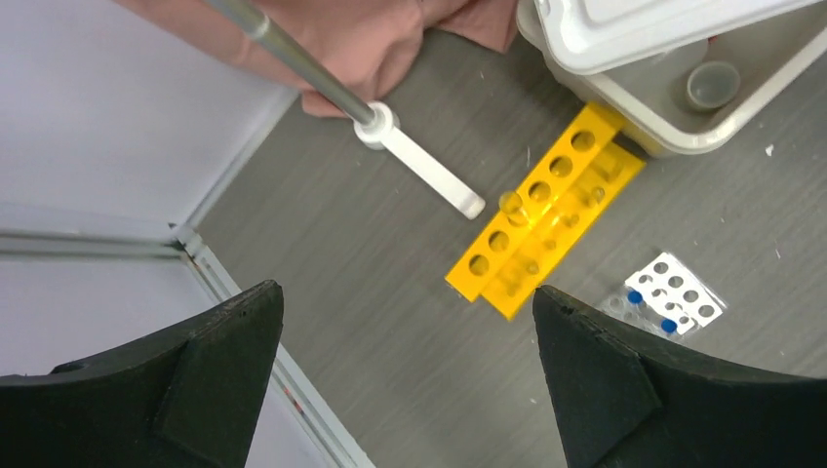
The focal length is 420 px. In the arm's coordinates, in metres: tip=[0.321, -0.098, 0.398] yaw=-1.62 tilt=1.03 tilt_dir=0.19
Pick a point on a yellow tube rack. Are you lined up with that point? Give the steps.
Yellow tube rack: pixel (555, 199)
Going straight down, the gripper lands at: (526, 283)
Error right in the image ≈ 0.040 m
Error up in the image ≈ 0.083 m
Image right, in the arm's axes = (cos(yaw), sin(yaw)) = (cos(-1.62), sin(-1.62)) = (-0.049, -0.999)
Image up, in the arm's axes = (-sin(yaw), cos(yaw)) = (0.999, -0.049)
Move = error right · image right + error up · image up = 0.040 · (-0.049, -0.999) + 0.083 · (0.999, -0.049) = (0.081, -0.044) m
Goal = tip + move = (0.321, -0.098) + (0.081, -0.044) = (0.402, -0.142) m
Distance to move = √(0.081² + (-0.044)²) = 0.092 m
Lined up (within 0.02 m)? 0.092 ≥ 0.02, so no
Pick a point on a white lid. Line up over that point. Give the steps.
White lid: pixel (604, 33)
Going straight down, the gripper lands at: (526, 283)
Error right in the image ≈ 0.084 m
Error up in the image ≈ 0.191 m
Image right, in the arm's axes = (cos(yaw), sin(yaw)) = (cos(-1.62), sin(-1.62)) = (-0.049, -0.999)
Image up, in the arm's axes = (-sin(yaw), cos(yaw)) = (0.999, -0.049)
Move = error right · image right + error up · image up = 0.084 · (-0.049, -0.999) + 0.191 · (0.999, -0.049) = (0.187, -0.093) m
Goal = tip + move = (0.321, -0.098) + (0.187, -0.093) = (0.508, -0.191) m
Distance to move = √(0.187² + (-0.093)²) = 0.209 m
Already lined up (within 0.02 m)? 0.209 ≥ 0.02, so no
